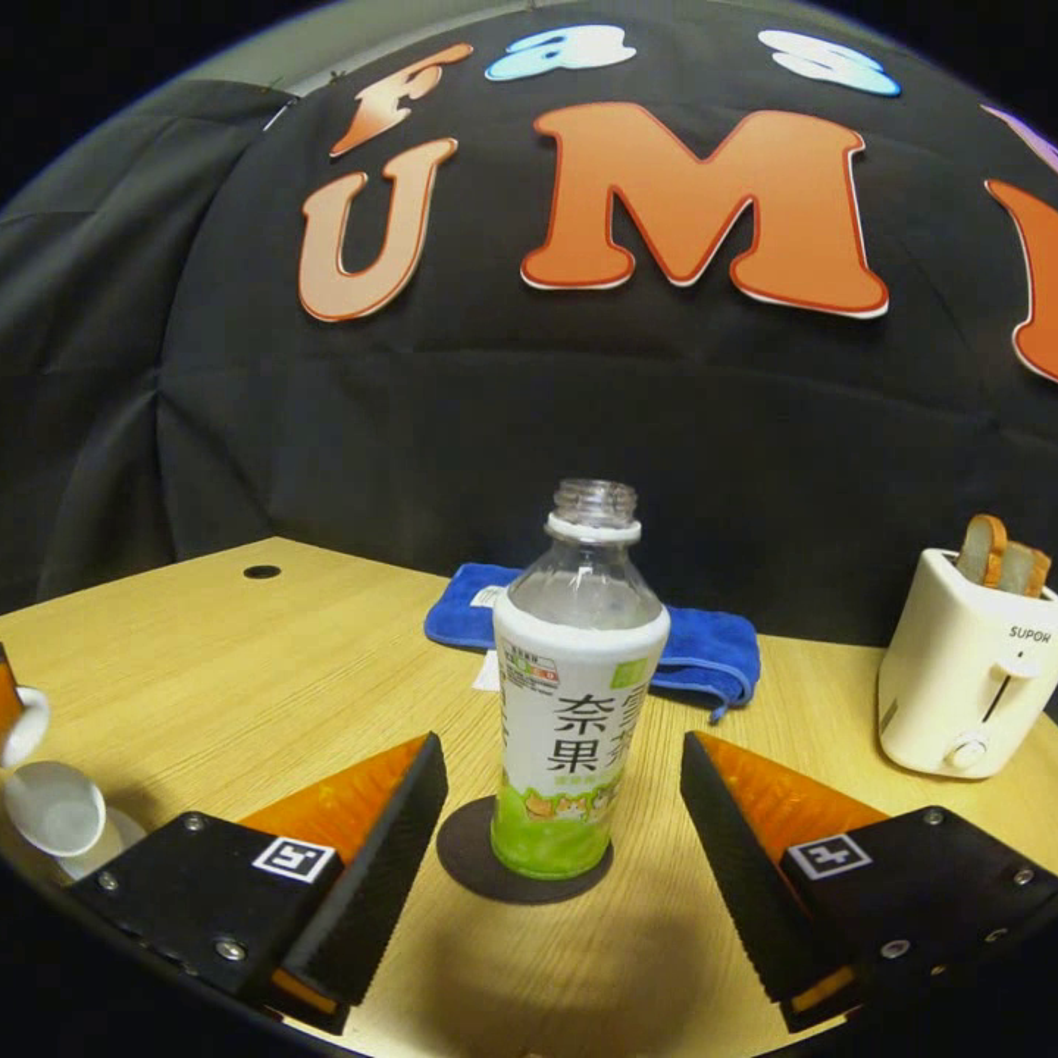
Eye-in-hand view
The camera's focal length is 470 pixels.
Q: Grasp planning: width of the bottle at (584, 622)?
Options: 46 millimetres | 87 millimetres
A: 46 millimetres
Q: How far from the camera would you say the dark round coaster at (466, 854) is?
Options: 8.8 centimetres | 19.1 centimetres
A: 19.1 centimetres
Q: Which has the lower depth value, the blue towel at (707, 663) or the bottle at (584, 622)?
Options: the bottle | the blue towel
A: the bottle
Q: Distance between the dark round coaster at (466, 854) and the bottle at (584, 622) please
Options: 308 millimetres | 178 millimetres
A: 178 millimetres
